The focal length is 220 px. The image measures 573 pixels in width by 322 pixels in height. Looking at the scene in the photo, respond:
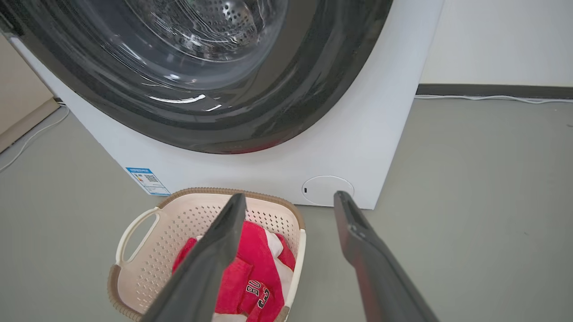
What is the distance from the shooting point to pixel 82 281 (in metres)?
0.446

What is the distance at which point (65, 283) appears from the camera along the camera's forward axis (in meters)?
0.448

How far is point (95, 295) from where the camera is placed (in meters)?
0.425

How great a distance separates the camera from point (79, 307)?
41.3 cm
